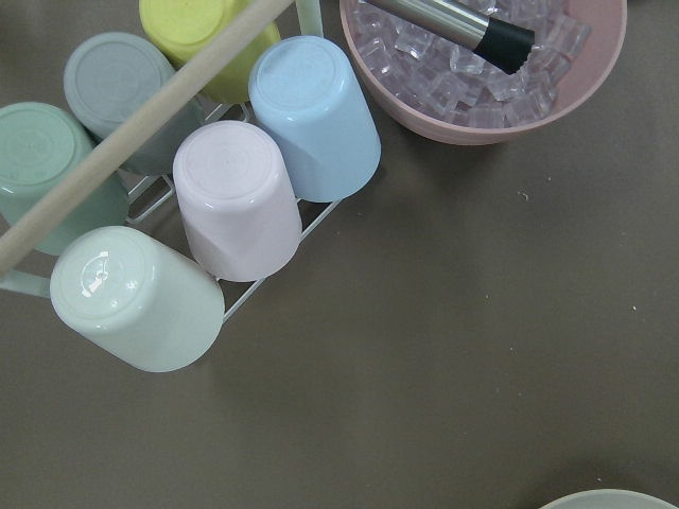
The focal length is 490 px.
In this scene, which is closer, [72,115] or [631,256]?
[72,115]

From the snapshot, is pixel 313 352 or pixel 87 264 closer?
pixel 87 264

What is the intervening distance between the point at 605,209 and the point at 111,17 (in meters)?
0.466

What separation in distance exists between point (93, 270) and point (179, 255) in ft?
0.168

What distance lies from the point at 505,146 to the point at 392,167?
0.325ft

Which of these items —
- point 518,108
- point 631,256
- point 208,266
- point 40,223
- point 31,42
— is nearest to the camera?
point 40,223

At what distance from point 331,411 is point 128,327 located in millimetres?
196

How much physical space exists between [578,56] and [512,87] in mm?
55

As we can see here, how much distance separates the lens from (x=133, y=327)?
24.3cm

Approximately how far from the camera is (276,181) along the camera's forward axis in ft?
0.844

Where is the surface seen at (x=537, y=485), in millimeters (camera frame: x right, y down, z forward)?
(151, 175, 377)

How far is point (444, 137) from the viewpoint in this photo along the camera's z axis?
13.95 inches

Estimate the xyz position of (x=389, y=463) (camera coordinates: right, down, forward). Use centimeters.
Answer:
(3.8, 15.9, 38.0)

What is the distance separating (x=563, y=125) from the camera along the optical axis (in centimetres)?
42.6

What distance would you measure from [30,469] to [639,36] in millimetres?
628

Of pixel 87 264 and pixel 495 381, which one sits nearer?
pixel 87 264

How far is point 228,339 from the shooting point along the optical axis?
0.397 meters

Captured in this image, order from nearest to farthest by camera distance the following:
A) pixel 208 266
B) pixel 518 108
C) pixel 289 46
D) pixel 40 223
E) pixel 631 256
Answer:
pixel 40 223 < pixel 289 46 < pixel 208 266 < pixel 518 108 < pixel 631 256

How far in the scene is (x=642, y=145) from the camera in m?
0.423

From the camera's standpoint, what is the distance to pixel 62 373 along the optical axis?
39.3 cm

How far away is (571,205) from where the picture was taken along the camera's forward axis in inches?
16.31

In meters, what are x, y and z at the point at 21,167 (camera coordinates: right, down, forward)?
(-0.165, -0.047, 0.256)

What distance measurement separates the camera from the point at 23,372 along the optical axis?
0.393 meters
